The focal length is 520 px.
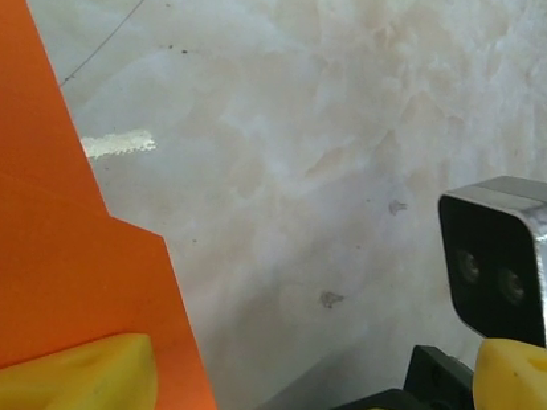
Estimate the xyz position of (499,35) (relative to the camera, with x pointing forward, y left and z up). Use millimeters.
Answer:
(291, -133, 100)

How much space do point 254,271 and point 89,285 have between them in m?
0.069

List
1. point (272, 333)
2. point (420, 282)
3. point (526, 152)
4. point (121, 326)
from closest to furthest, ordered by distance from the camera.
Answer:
point (121, 326) < point (272, 333) < point (420, 282) < point (526, 152)

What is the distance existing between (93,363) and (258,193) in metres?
0.079

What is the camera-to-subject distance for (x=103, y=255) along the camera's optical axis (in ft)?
0.296

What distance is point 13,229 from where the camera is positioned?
0.081 metres

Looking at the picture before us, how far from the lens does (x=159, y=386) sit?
0.102m

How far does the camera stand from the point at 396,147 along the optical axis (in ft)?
0.686

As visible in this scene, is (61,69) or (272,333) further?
(272,333)

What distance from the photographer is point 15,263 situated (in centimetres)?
8.1

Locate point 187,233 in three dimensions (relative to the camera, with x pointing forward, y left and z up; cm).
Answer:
(13.5, 2.2, -0.7)

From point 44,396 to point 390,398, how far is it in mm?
93

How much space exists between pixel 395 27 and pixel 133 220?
139 mm

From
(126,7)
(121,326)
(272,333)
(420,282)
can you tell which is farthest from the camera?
(420,282)

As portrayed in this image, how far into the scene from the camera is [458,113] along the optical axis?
25.2cm

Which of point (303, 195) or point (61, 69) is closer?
point (61, 69)

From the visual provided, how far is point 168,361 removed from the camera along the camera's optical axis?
0.336 feet

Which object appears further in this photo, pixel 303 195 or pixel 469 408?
pixel 303 195

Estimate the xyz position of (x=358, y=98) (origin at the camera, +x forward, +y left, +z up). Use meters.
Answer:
(0.188, -0.031, 0.039)

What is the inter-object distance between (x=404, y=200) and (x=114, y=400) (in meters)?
0.159

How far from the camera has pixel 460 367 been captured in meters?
0.151

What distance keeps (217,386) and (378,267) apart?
83 mm

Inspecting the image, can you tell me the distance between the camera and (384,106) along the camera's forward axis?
201mm
